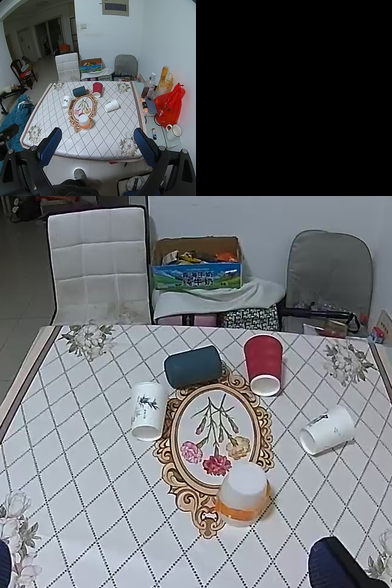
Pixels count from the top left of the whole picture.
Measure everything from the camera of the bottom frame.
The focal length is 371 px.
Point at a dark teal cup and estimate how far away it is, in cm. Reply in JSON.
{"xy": [193, 366], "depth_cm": 71.5}
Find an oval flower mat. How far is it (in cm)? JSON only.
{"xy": [215, 437], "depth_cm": 66.7}
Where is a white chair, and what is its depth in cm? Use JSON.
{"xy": [98, 262], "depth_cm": 137.5}
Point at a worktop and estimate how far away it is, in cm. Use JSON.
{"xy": [94, 504], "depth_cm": 58.8}
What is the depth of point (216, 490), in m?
0.597
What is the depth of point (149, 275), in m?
1.410
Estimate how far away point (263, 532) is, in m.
0.547
